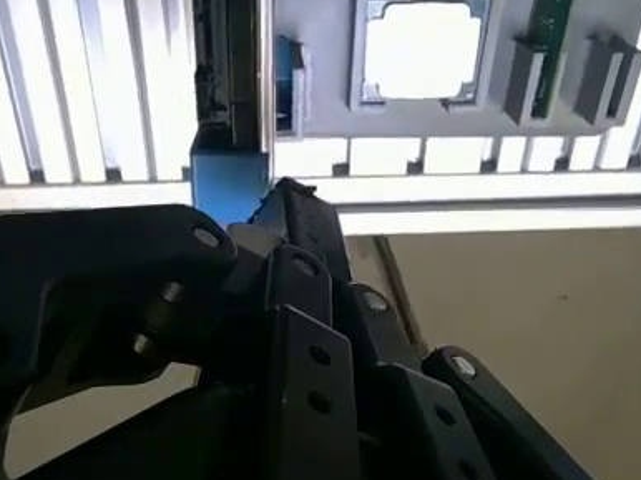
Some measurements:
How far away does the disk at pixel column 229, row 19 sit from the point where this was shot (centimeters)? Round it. 15 cm
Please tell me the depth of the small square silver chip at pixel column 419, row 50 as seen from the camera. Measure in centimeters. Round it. 30 cm
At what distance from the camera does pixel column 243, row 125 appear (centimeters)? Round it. 17 cm
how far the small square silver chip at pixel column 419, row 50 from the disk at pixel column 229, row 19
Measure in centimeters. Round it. 16 cm
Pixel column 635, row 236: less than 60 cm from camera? no
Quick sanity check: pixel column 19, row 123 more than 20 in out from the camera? no
